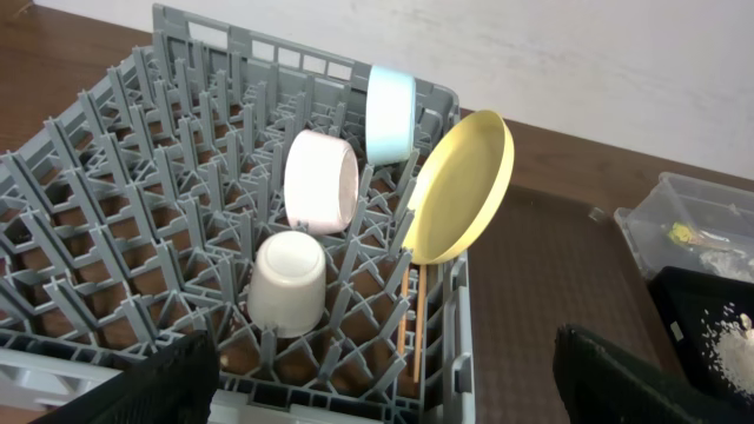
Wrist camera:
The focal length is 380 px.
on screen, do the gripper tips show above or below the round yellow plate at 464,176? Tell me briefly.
In the shot, the gripper tips are below the round yellow plate at 464,176.
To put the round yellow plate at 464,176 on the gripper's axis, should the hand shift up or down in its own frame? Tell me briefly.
It's down in the gripper's frame.
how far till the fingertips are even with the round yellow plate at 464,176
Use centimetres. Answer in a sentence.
The forward offset of the round yellow plate at 464,176 from the gripper's fingertips along the gripper's axis is 34.5 centimetres.
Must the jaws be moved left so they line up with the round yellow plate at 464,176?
Nope
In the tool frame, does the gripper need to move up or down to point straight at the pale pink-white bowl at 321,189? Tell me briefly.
Shift down.
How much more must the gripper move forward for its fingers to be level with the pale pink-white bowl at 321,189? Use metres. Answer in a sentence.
The forward distance from the fingertips along the approach axis to the pale pink-white bowl at 321,189 is 0.275 metres.
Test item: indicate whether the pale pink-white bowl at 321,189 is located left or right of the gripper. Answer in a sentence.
To reach the pale pink-white bowl at 321,189, the hand has to go left.
